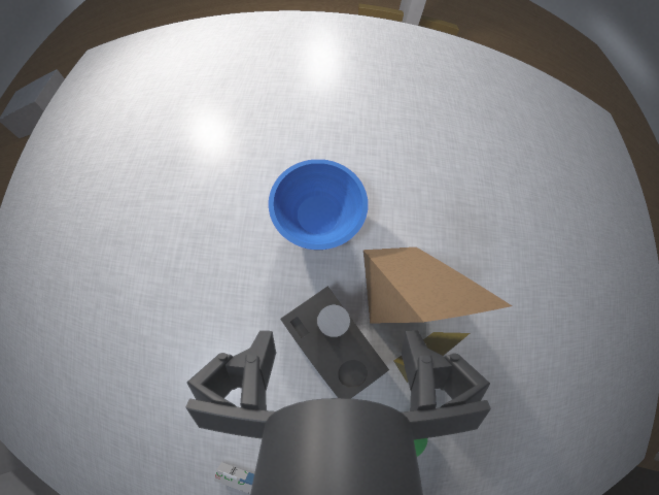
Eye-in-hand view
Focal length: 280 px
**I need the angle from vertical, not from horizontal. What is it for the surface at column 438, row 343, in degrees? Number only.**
0

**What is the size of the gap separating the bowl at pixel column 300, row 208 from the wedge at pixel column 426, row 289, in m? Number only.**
0.025

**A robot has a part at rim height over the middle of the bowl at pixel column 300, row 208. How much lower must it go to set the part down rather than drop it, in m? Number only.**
0.032

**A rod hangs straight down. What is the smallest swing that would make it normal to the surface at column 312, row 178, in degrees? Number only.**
56

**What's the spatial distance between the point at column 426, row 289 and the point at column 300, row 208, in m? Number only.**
0.161

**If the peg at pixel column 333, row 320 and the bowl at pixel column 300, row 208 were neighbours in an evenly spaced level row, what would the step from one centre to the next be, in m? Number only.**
0.108

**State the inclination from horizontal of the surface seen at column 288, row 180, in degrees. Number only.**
66

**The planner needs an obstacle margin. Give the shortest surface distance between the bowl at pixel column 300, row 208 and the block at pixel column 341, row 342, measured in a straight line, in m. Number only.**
0.033

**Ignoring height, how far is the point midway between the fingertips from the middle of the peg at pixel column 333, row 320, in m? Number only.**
0.013

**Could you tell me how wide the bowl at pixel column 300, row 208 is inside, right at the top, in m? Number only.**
0.083

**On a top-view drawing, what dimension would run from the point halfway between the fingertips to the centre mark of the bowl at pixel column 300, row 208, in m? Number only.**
0.121

